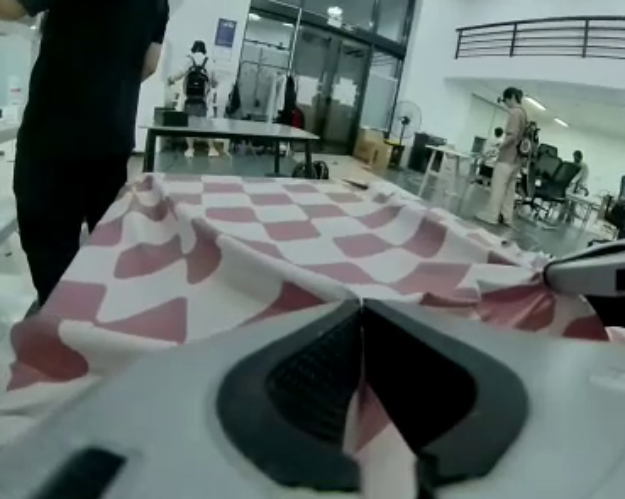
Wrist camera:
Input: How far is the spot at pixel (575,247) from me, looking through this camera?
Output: 2.316 m
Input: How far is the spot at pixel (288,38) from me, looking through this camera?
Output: 3.503 m
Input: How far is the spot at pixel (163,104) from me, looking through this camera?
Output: 3.015 m
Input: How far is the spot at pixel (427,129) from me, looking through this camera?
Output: 5.058 m
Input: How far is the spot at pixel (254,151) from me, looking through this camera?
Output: 3.928 m
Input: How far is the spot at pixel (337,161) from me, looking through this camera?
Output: 4.456 m
